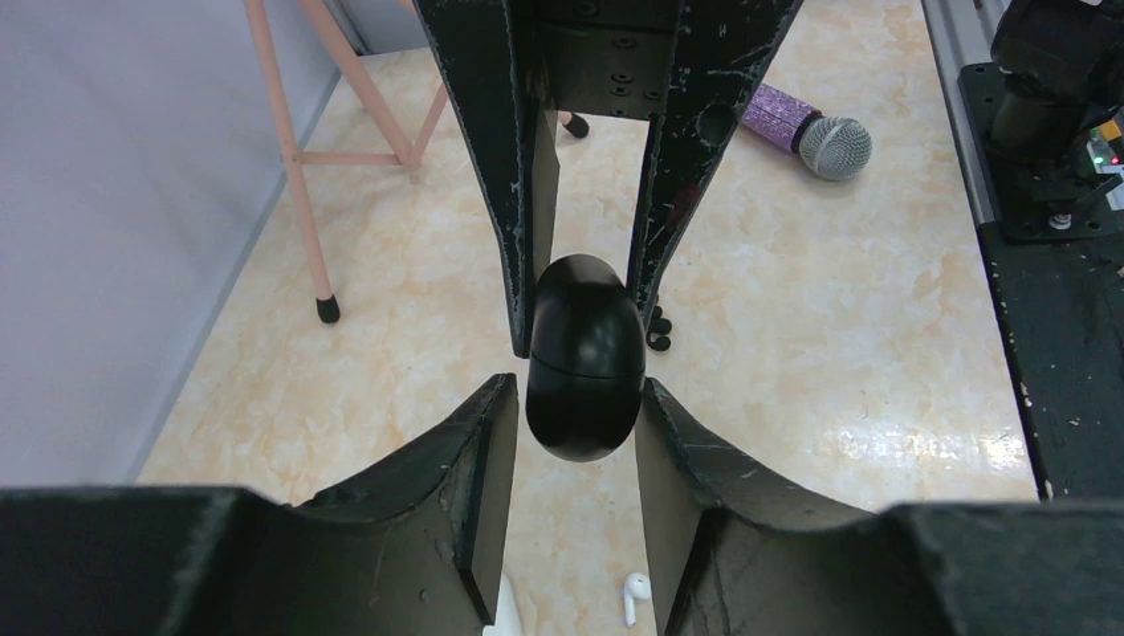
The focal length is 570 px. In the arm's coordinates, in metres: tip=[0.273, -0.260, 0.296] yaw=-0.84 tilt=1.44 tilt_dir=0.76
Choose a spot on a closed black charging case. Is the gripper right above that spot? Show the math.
Closed black charging case: at (585, 355)
Where the gripper would land: (571, 392)
Offset right in the picture ≈ 0.013 m
Offset up in the picture ≈ -0.011 m (measured parallel to the ground, though from here the point appears above the landing spot)
Picture right, in the arm's axes = (cos(yaw), sin(yaw)) = (cos(-0.84), sin(-0.84)) = (0.667, -0.745)
Picture up, in the arm's axes = (-sin(yaw), cos(yaw)) = (0.745, 0.667)
Move = offset right × picture right + offset up × picture up = 0.013 × (0.667, -0.745) + (-0.011) × (0.745, 0.667) = (0.000, -0.017) m
Target = tip + move = (0.273, -0.260) + (0.000, -0.017) = (0.273, -0.277) m
Distance to move = √(0.000² + (-0.017)²) = 0.017 m
Lined up (within 0.02 m)? 0.017 < 0.02, so yes
